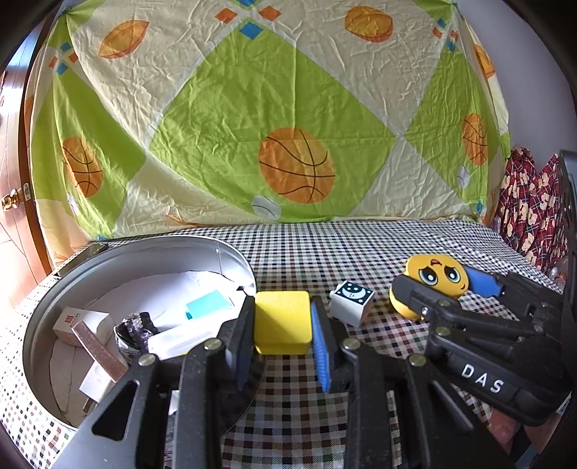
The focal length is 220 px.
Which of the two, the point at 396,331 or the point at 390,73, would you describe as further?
the point at 390,73

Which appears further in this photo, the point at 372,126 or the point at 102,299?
the point at 372,126

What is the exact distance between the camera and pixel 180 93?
0.32 meters

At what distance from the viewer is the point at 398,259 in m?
0.34

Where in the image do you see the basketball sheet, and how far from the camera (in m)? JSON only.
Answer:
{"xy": [296, 162], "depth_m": 0.413}

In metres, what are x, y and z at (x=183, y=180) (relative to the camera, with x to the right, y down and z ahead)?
(-0.208, -0.139, 0.416)

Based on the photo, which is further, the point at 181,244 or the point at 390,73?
the point at 390,73

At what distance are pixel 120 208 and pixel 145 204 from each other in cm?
6.9

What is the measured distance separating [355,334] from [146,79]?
0.56 meters

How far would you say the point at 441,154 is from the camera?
1.378 ft

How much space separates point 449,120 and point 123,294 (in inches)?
30.74

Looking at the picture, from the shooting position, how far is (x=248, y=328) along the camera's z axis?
0.301ft

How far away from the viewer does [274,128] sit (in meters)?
0.38

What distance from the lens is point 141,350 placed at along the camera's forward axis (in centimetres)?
14.1

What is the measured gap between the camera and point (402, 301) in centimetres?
12.6

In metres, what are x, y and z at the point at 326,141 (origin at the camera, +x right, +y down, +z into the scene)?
(0.088, -0.209, 0.397)

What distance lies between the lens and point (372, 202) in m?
0.47

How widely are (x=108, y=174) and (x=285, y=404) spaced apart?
542 mm
